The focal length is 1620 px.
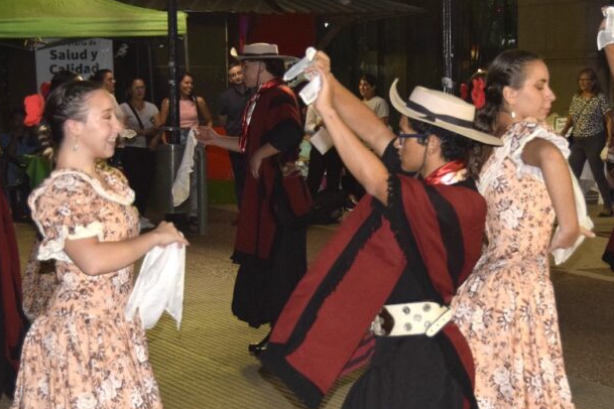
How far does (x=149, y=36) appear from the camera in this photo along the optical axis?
20050 millimetres

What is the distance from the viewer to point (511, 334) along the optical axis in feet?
19.9

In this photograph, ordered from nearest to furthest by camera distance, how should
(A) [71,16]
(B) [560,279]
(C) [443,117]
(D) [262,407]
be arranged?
1. (C) [443,117]
2. (D) [262,407]
3. (B) [560,279]
4. (A) [71,16]

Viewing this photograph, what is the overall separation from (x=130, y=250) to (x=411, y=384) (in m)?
1.04

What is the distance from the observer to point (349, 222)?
507cm

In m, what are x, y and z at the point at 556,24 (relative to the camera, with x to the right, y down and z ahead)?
(3.80, -2.74, 24.65)

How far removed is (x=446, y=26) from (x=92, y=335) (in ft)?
25.3

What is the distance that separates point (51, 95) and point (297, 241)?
5.30 metres

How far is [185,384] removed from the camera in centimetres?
999

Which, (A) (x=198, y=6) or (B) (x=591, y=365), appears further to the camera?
(A) (x=198, y=6)

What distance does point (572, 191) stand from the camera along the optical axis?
19.2ft

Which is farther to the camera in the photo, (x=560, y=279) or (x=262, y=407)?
(x=560, y=279)

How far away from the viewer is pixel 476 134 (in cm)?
518

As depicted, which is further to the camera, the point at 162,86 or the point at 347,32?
the point at 347,32

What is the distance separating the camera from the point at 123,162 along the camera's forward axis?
20078mm

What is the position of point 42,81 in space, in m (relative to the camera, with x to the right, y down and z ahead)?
(-3.55, -1.66, 22.09)

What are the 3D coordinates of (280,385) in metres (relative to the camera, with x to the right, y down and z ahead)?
(-0.16, 1.10, 9.83)

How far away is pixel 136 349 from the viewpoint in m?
5.60

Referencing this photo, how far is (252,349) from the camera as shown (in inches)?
418

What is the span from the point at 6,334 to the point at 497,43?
21687 mm

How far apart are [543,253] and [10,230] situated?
2.94m

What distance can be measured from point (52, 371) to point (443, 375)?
134 centimetres

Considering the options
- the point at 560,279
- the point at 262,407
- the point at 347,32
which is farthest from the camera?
the point at 347,32
